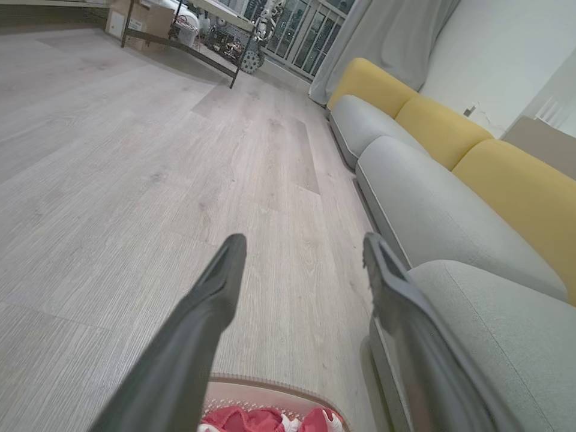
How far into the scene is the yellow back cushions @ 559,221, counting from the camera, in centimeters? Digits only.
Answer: 115.1
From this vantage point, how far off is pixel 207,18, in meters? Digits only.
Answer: 2.902
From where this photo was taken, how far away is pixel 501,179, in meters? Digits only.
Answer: 1.509
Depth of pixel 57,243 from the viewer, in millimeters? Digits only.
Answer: 642
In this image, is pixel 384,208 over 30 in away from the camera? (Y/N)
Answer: Y
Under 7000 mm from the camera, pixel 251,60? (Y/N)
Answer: Y
